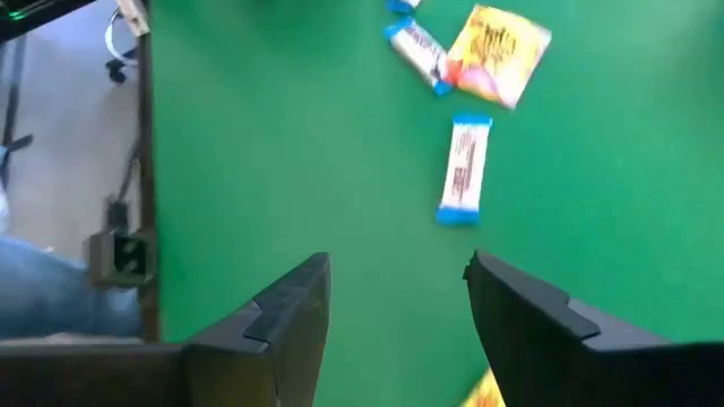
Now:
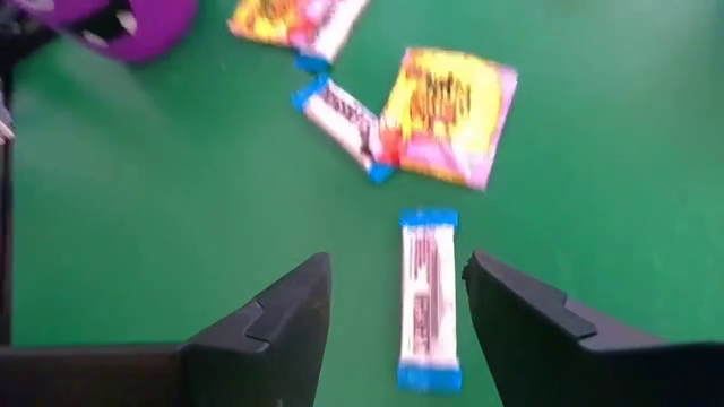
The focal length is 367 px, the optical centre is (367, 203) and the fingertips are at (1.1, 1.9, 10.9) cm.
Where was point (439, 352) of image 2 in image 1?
[467, 201]
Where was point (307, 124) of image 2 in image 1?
[391, 50]
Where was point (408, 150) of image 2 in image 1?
[465, 76]
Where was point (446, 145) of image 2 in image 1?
[492, 76]
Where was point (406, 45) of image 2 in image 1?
[475, 2]
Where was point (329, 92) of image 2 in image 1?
[412, 28]
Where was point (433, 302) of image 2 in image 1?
[469, 171]
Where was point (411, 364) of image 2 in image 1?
[447, 205]
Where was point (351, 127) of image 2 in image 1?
[425, 55]
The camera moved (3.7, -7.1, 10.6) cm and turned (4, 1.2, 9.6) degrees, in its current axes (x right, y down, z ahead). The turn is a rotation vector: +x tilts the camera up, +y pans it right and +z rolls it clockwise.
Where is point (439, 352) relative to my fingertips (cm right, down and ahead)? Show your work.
Match in image 1: (467, 201)
Lens distortion: small
Without the rotation = (467, 201) rotated by (-4, -1.2, -9.6) degrees = (459, 211)
Disparity in y = 211 - 352 = -141 px
Pixels from centre = 211 - 203 = 8 px
Depth = (focal length * move down - pixels from centre * move ahead) / disparity = (367 * (-7.1) - 8 * 10.6) / (-141) = (-2605.7 - 84.8) / (-141) = -2690.5 / (-141) = 19.1 cm
Right of the camera = (x - centre x) * depth / focal length = (439 - 367) * 19.1 / 367 = 3.7 cm
Down from the camera = (y - centre y) * depth / focal length = (352 - 203) * 19.1 / 367 = 7.8 cm
Offset = (right, down, depth) - fingertips = (3.7, 7.8, 19.1) - (1.1, 1.9, 10.9) = (2.6, 5.9, 8.2) cm
Between the fingers? no
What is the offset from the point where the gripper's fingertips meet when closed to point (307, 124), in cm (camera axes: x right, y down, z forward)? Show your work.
Match in image 1: (391, 50)
Lens distortion: small
Without the rotation = (391, 50) rotated by (-4, -1.2, -9.6) degrees = (360, 78)
Disparity in x = 360 - 307 = 53 px
Pixels from centre = 360 - 367 = -7 px
Depth = (focal length * move right - pixels from centre * move ahead) / disparity = (367 * 3.7 - (-7) * 10.6) / 53 = (1357.9 - (-74.2)) / 53 = 1432.1 / 53 = 27.0 cm
Right of the camera = (x - centre x) * depth / focal length = (307 - 367) * 27.0 / 367 = -4.4 cm
Down from the camera = (y - centre y) * depth / focal length = (124 - 203) * 27.0 / 367 = -5.8 cm
Offset = (right, down, depth) - fingertips = (-4.4, -5.8, 27.0) - (1.1, 1.9, 10.9) = (-5.5, -7.7, 16.1) cm
Between the fingers? no
